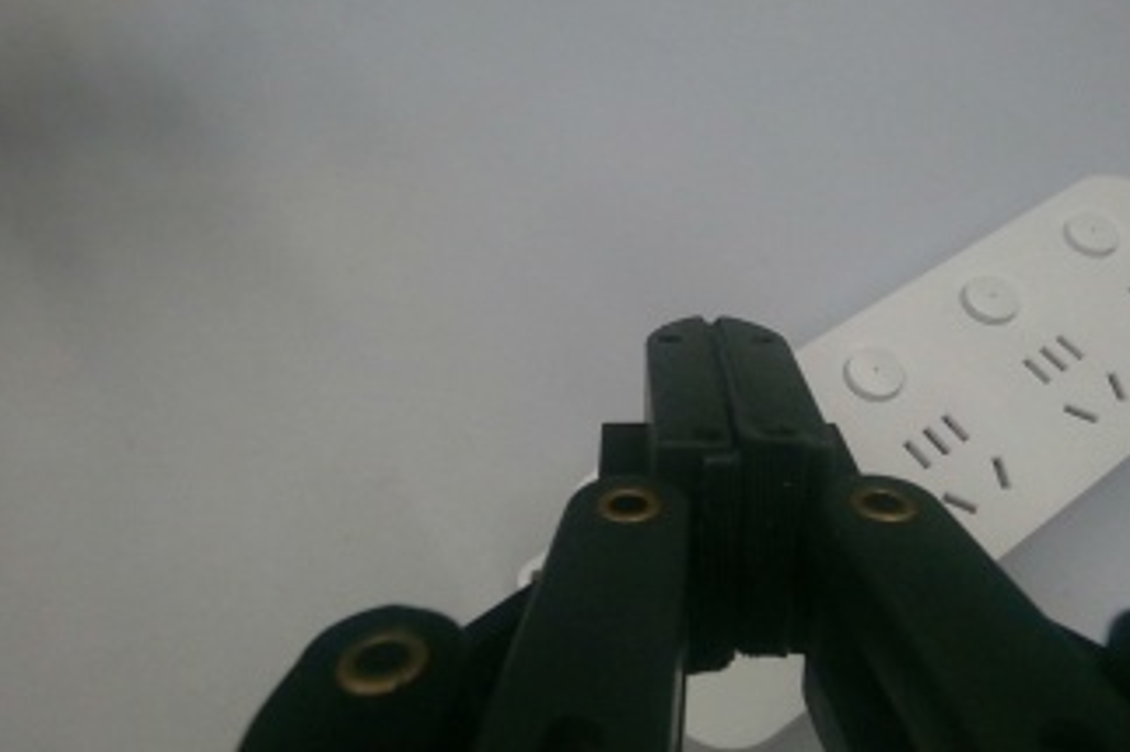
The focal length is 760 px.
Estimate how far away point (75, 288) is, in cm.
24.7
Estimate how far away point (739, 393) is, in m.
0.081
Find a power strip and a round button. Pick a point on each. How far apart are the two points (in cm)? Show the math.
Power strip: pixel (998, 382), depth: about 19.0 cm
Round button: pixel (872, 369), depth: about 19.1 cm
Gap in the image plane: about 3.2 cm
Depth gap = 19.1 - 19.0 = 0.1 cm
Distance = sqrt(gap in the image plane^2 + depth gap^2) = sqrt(3.2^2 + 0.1^2) = 3.2 cm
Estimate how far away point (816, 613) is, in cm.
7.2
